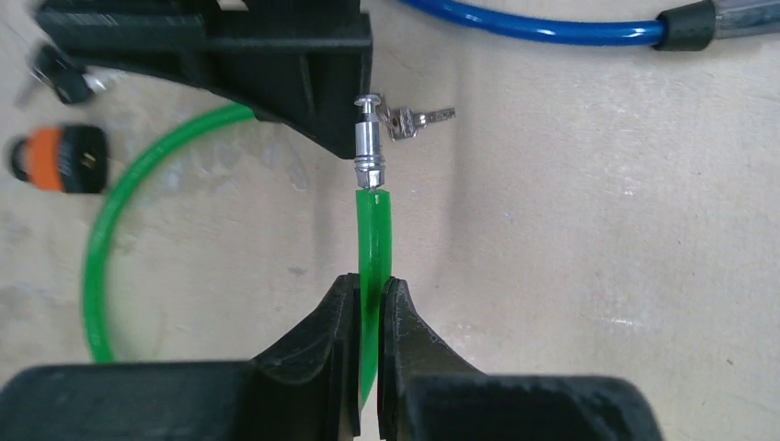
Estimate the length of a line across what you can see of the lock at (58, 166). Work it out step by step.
True size ≈ 4.1 cm
Opposite edges: (58, 127), (58, 190)
Apparent size = 190 - 127 = 63 px
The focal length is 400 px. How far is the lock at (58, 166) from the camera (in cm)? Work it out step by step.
Distance from the camera = focal length * true size / apparent size = 400 * 4.1 / 63 = 26.0 cm
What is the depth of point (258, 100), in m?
0.16
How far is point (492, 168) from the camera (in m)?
0.24
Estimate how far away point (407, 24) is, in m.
0.24
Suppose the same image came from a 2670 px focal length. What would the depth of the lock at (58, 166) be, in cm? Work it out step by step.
Distance from the camera = focal length * true size / apparent size = 2670 * 4.1 / 63 = 173.8 cm
